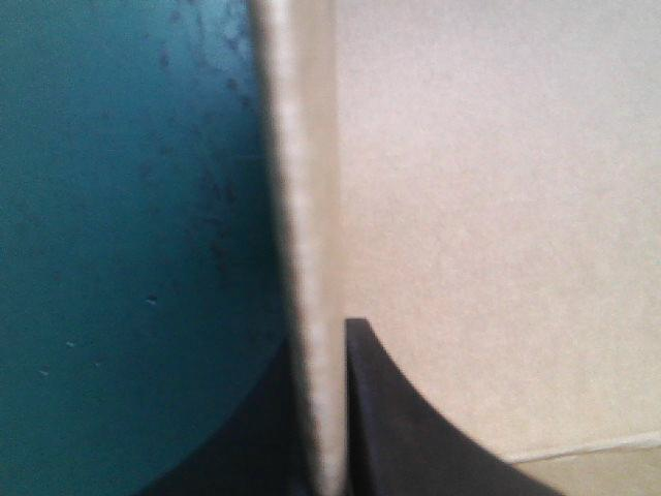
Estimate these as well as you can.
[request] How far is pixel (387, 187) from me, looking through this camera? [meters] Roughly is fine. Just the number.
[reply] 0.16
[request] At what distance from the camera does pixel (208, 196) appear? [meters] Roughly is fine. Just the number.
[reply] 0.16
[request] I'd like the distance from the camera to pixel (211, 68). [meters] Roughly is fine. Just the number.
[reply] 0.15
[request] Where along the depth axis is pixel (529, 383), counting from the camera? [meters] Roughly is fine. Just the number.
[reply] 0.18
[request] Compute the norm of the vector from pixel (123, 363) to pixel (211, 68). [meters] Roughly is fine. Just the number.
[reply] 0.10
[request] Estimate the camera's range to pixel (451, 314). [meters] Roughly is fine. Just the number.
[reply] 0.17
